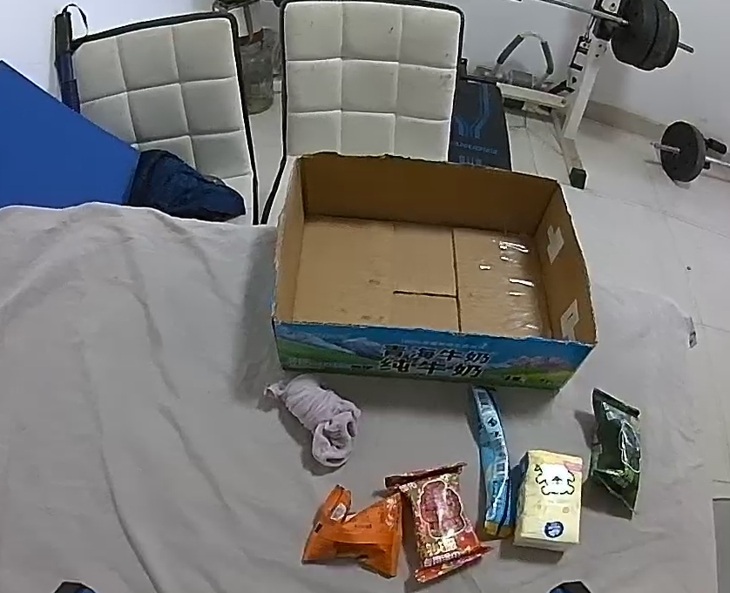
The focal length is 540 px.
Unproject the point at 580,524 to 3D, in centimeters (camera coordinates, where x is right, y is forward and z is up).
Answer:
(23.4, 49.2, -22.7)

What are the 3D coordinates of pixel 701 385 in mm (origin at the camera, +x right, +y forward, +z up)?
(1085, 1453, -215)

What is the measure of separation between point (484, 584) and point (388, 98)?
1.048 m

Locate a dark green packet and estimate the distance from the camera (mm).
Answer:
(618, 451), 519 mm

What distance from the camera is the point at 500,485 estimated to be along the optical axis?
1.640 ft

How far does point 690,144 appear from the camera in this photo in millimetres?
1944

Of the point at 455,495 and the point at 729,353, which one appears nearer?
the point at 455,495

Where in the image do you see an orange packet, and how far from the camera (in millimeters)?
(351, 528), 435 millimeters

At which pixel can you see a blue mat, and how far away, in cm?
(23,147), 80.7 cm

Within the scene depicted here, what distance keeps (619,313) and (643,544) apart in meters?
0.315

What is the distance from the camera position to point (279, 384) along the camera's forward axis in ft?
1.839

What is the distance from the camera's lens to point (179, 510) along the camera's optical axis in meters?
0.465

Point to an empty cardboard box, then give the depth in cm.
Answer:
(434, 267), 68.7 cm

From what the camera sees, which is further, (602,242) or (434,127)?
(602,242)

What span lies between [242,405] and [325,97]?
0.874m

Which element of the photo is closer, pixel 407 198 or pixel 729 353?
pixel 407 198

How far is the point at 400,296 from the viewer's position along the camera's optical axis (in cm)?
65.4

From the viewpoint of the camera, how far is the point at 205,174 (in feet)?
4.025

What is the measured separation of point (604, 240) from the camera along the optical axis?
1788mm

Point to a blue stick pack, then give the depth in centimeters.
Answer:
(493, 461), 52.2 centimeters

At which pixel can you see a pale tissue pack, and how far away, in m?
(551, 503), 0.477 m

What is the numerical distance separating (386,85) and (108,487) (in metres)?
1.022

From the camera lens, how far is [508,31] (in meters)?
1.984
